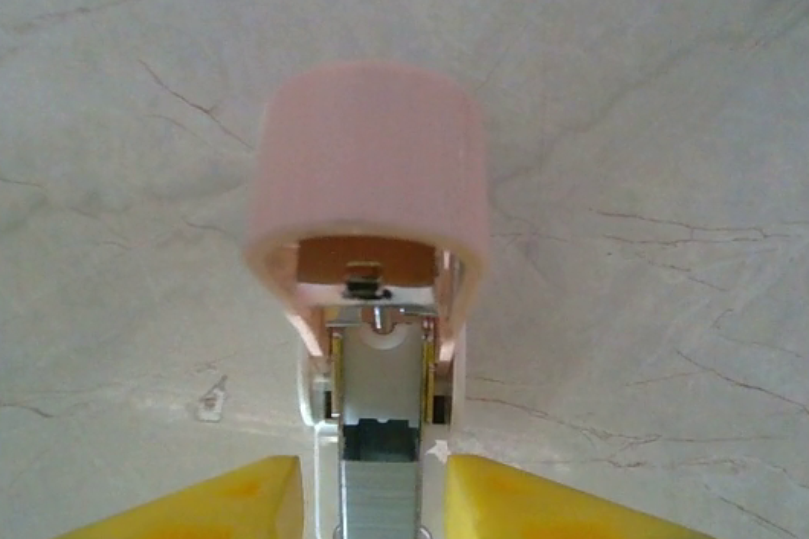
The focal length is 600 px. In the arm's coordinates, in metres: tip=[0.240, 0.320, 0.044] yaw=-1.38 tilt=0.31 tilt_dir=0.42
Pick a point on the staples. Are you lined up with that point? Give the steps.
Staples: pixel (382, 522)
Going straight down, the gripper lands at: (374, 455)
Gap right in the image ≈ 0.000 m
Gap up in the image ≈ -0.014 m
Image right, in the arm's axes = (cos(yaw), sin(yaw)) = (cos(-1.38), sin(-1.38)) = (0.190, -0.982)
Image up, in the arm's axes = (-sin(yaw), cos(yaw)) = (0.982, 0.190)
Move = gap right × image right + gap up × image up = 0.000 × (0.190, -0.982) + (-0.014) × (0.982, 0.190) = (-0.014, -0.003) m
Target = tip + move = (0.240, 0.320) + (-0.014, -0.003) = (0.226, 0.317) m
Distance to move = √((-0.014)² + (-0.003)²) = 0.014 m
Lined up (within 0.02 m)? 0.014 < 0.02, so yes
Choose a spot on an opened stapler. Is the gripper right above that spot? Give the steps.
Opened stapler: pixel (368, 185)
Going straight down, the gripper lands at: (374, 455)
Gap right in the image ≈ 0.003 m
Gap up in the image ≈ 0.048 m
Image right, in the arm's axes = (cos(yaw), sin(yaw)) = (cos(-1.38), sin(-1.38)) = (0.190, -0.982)
Image up, in the arm's axes = (-sin(yaw), cos(yaw)) = (0.982, 0.190)
Move = gap right × image right + gap up × image up = 0.003 × (0.190, -0.982) + 0.048 × (0.982, 0.190) = (0.048, 0.006) m
Target = tip + move = (0.240, 0.320) + (0.048, 0.006) = (0.288, 0.326) m
Distance to move = √(0.048² + 0.006²) = 0.048 m
Lined up (within 0.02 m)? 0.048 ≥ 0.02, so no
